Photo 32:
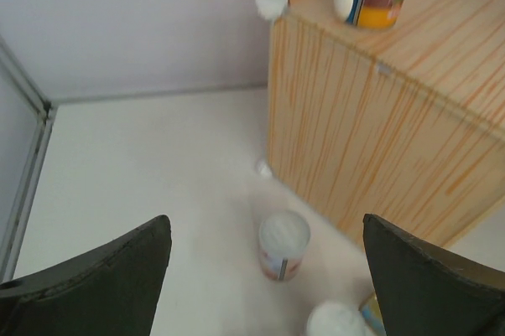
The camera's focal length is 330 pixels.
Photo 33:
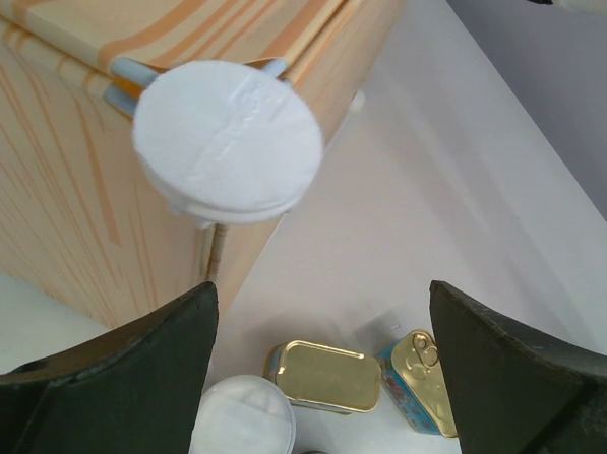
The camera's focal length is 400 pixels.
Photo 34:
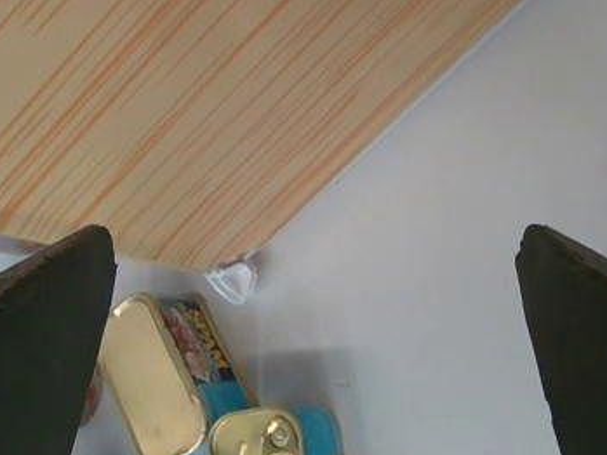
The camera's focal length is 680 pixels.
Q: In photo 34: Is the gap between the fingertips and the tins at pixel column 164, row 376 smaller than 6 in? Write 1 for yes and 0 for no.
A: 0
